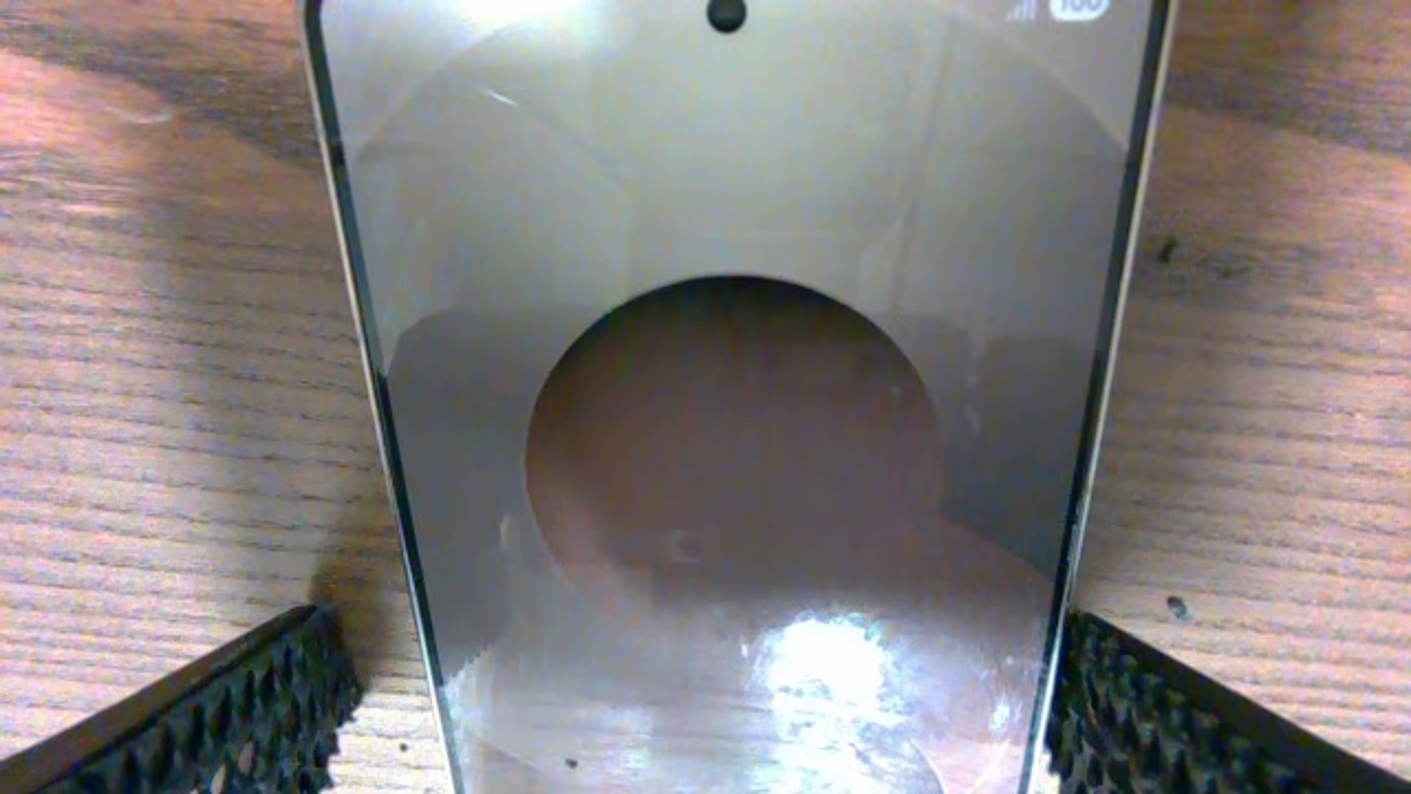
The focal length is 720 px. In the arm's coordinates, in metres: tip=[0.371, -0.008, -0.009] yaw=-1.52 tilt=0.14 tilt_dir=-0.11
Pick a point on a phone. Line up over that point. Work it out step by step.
Phone: at (737, 223)
Spot straight below the gripper: (703, 651)
Offset right in the picture ≈ 0.003 m
Offset up in the picture ≈ 0.056 m
Picture right, in the arm's axes = (cos(yaw), sin(yaw)) = (cos(-1.52), sin(-1.52)) = (0.051, -0.999)
Picture up, in the arm's axes = (-sin(yaw), cos(yaw)) = (0.999, 0.051)
Move = offset right * picture right + offset up * picture up = 0.003 * (0.051, -0.999) + 0.056 * (0.999, 0.051) = (0.056, 0.000) m
Target = tip + move = (0.371, -0.008) + (0.056, 0.000) = (0.427, -0.008) m
Distance to move = sqrt(0.056^2 + 0.000^2) = 0.056 m
Lined up before moving (within 0.02 m)? 0.056 >= 0.02, so no
